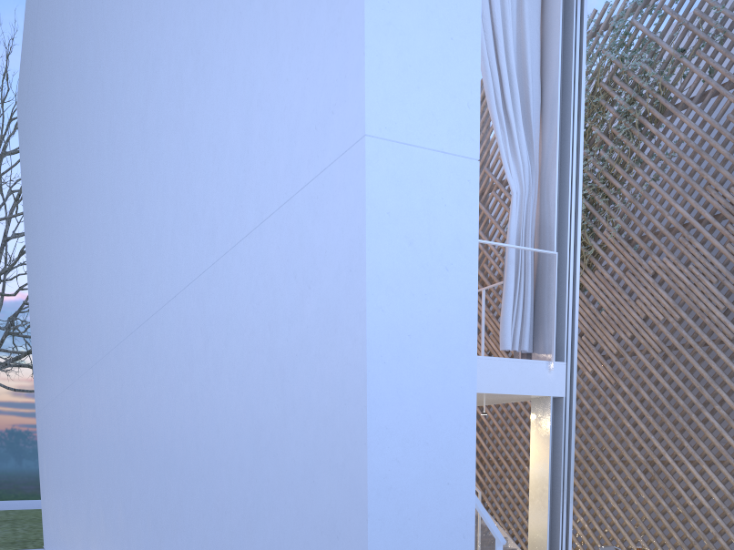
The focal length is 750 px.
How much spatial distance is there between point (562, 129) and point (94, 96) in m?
2.08

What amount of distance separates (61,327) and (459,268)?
14.6ft

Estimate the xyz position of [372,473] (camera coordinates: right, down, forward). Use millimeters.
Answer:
(6, 274, 1070)

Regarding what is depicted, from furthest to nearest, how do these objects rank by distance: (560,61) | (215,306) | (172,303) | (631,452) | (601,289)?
1. (631,452)
2. (601,289)
3. (560,61)
4. (172,303)
5. (215,306)

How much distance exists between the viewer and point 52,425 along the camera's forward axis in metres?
6.01

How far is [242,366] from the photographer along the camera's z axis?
1.63 metres

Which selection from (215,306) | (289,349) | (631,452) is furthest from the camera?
(631,452)

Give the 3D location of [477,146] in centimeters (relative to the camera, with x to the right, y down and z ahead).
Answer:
(17, -18, 126)

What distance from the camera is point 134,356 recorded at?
2763mm

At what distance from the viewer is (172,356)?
7.28 ft

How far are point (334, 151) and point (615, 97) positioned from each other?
4986 mm

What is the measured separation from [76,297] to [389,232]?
11.7 feet

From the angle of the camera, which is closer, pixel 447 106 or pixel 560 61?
pixel 447 106

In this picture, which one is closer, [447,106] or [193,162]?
[447,106]

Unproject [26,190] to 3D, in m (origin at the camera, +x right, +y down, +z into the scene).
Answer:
(-3.08, -0.69, 7.62)

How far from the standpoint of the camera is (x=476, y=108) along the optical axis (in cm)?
127

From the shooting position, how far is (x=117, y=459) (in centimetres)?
313

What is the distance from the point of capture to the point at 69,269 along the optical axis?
4584 mm

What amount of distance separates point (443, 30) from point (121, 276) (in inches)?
80.4

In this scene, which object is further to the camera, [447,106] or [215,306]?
[215,306]

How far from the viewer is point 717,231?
6613 millimetres

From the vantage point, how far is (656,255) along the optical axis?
545cm

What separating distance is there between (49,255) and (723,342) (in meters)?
4.63
